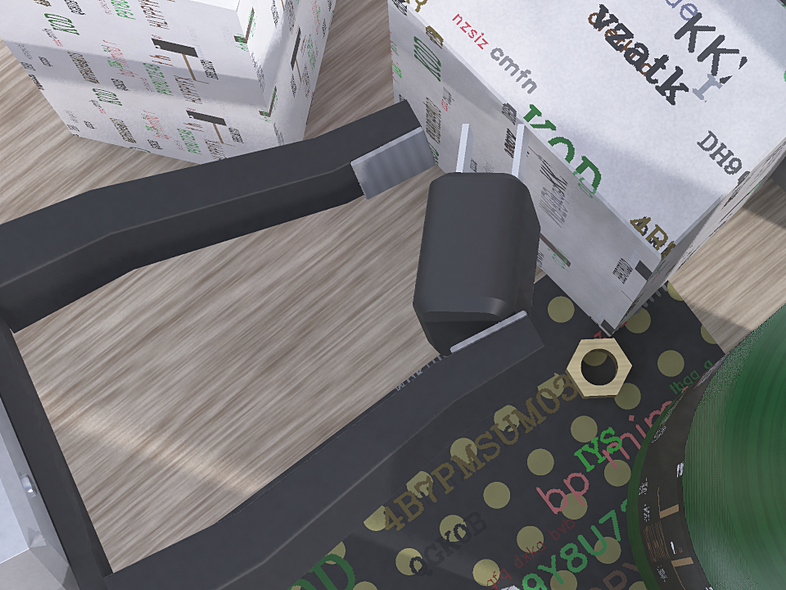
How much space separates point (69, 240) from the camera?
21.87 inches

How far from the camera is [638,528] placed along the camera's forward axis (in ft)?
2.18

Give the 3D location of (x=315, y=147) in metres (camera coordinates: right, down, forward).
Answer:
(-0.017, -0.033, 0.556)

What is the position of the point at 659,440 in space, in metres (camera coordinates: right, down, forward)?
(0.068, 0.037, 0.626)

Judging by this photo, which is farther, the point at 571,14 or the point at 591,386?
the point at 591,386

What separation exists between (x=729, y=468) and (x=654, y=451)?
0.17m

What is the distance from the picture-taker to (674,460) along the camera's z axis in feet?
1.86

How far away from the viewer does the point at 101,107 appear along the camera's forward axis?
2.156 feet

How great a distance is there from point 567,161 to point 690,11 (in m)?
0.04

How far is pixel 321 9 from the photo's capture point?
0.68 meters

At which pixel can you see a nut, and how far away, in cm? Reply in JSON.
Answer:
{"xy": [607, 349], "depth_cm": 69.5}

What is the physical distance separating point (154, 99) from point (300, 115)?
0.07m

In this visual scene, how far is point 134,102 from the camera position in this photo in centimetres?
63.8

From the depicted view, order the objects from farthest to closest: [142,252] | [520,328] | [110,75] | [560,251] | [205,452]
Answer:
[205,452]
[560,251]
[110,75]
[142,252]
[520,328]

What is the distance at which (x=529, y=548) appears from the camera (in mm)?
697

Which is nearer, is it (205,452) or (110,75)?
(110,75)

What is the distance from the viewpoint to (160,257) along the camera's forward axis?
56.8cm

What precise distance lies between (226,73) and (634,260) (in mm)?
104
